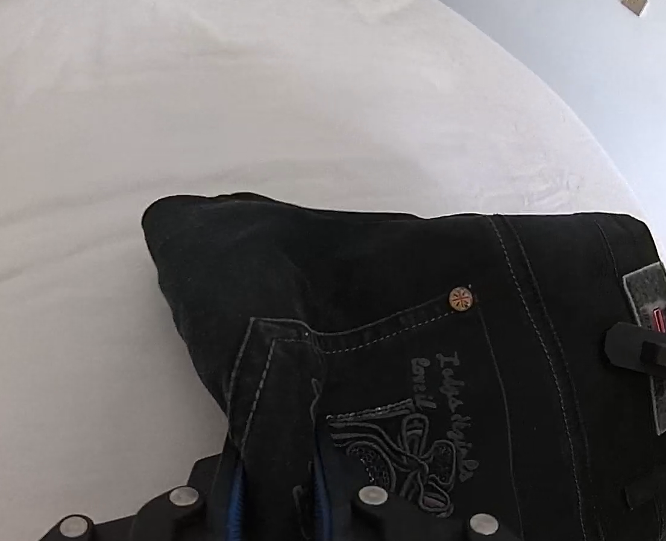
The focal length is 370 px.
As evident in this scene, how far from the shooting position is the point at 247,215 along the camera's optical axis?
163mm

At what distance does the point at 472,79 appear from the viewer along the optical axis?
40.1 centimetres

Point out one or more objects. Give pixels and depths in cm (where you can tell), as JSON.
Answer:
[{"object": "embroidered back pocket", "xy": [397, 424]}, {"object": "small round rivet", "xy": [461, 299], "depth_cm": 17.1}, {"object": "black pants", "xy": [427, 346], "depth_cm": 15.8}, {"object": "white bed", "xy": [35, 213], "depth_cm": 18.3}]

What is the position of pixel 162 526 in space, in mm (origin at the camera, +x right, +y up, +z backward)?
(-33, -51, -56)

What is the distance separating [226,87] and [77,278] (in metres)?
0.197

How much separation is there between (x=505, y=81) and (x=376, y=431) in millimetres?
507

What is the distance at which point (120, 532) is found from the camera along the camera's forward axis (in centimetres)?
5.6

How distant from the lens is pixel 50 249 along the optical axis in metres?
0.174

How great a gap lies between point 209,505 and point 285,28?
448 millimetres

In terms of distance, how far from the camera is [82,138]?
0.221 m

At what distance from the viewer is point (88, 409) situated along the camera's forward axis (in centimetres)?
14.0

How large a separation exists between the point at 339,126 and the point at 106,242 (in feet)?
0.609

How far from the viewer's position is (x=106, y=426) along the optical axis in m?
0.139

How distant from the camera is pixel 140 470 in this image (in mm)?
133

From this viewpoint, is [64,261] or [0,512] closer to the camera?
[0,512]

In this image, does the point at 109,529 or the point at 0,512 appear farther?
the point at 0,512

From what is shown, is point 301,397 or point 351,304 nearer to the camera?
point 301,397

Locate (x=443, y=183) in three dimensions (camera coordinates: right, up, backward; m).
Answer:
(0.084, 0.067, -0.267)
